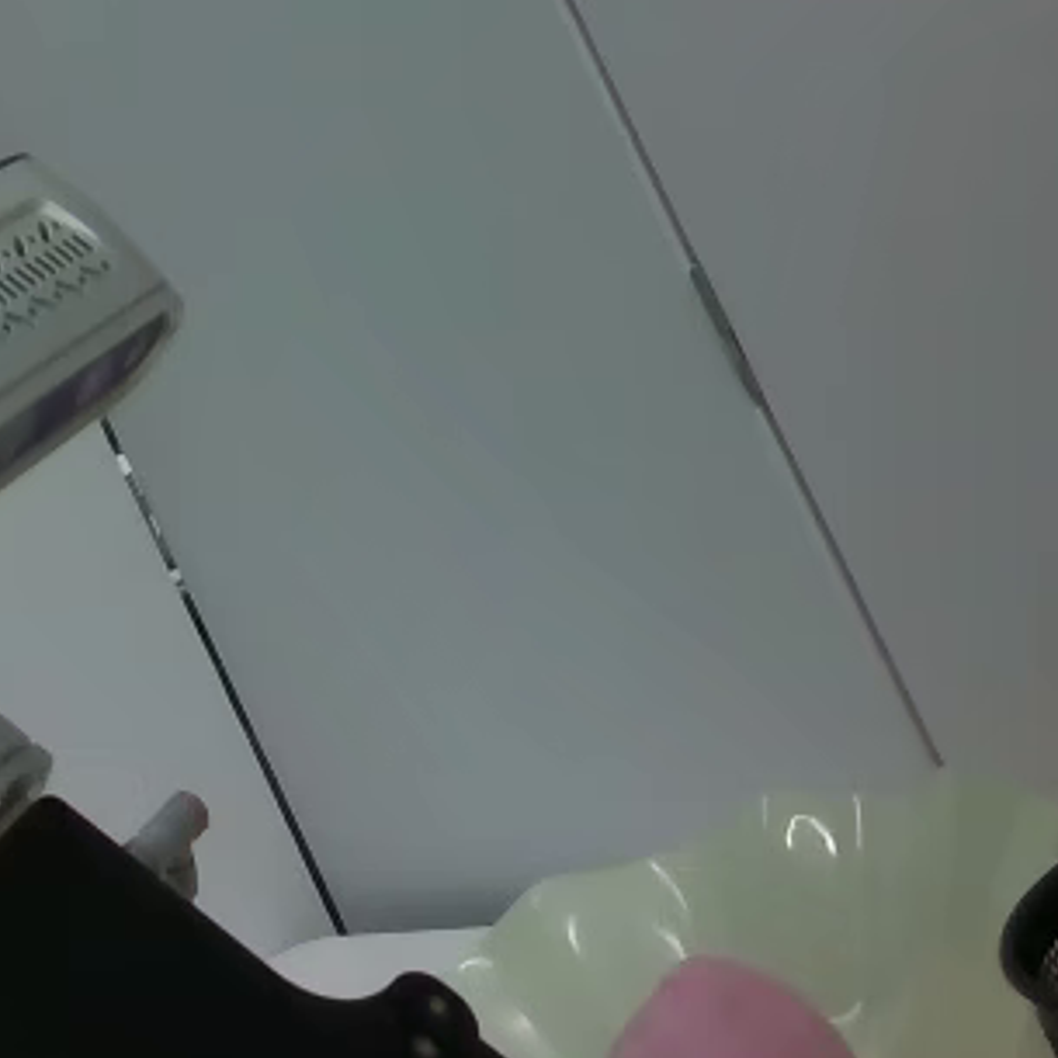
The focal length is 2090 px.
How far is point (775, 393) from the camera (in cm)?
64.3
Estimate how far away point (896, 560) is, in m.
0.630
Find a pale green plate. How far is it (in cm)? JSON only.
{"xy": [917, 865], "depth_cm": 58.9}
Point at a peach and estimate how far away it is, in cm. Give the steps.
Position in the image: (733, 1049)
Endpoints: (622, 1030), (837, 1030)
Size in the image = 837 - 622 = 215 px
Actual size ≈ 5.2 cm
Distance from the camera = focal length · actual size / size in the image = 2090 · 5.2 / 215 = 50.5 cm
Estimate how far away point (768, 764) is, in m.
0.706
